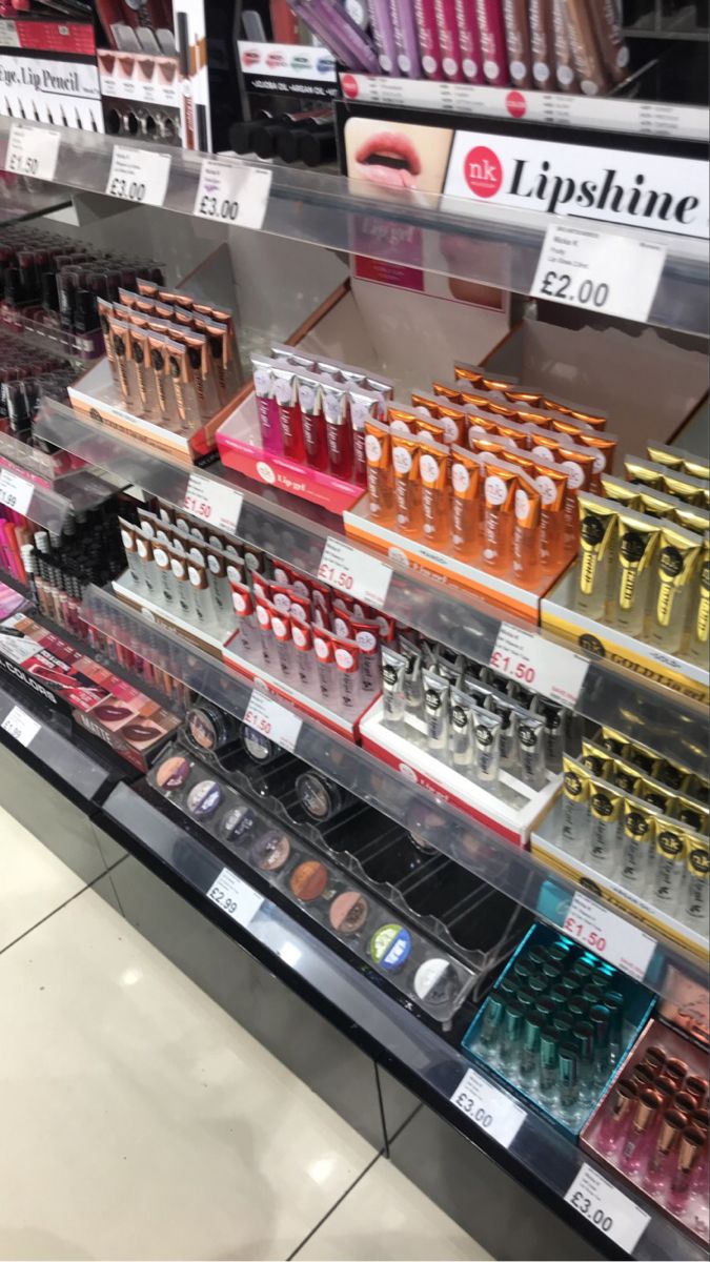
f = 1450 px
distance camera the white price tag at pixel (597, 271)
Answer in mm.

Around 743 millimetres.

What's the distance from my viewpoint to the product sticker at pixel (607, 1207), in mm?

Maybe 1019 millimetres.

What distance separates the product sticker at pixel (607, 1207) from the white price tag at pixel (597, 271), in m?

I'd say 0.65 metres.

